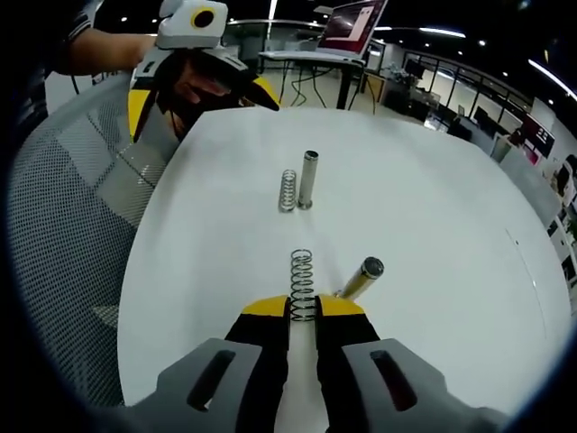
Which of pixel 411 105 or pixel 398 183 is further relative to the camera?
pixel 411 105

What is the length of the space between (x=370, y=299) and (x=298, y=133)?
284 mm

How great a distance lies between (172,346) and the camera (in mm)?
87

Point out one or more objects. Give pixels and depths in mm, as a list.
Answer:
- spring [302,274]: 139 mm
- pin [361,276]: 89 mm

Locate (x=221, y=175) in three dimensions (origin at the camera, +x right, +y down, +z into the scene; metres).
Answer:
(-0.089, -0.047, 0.215)

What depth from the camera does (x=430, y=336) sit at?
10.1 cm

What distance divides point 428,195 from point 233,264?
0.27m

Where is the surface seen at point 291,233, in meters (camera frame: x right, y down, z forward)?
(-0.003, 0.016, 0.166)

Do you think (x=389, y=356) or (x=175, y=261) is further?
(x=175, y=261)

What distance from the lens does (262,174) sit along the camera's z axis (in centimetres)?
22.1

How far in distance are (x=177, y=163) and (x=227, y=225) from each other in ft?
0.50

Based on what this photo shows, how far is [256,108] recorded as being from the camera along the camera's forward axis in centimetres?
41.3

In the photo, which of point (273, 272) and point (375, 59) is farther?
point (375, 59)

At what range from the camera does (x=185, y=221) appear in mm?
163

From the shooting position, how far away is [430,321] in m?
0.11

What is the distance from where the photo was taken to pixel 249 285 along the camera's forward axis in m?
0.13

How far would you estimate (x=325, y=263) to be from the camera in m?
0.15
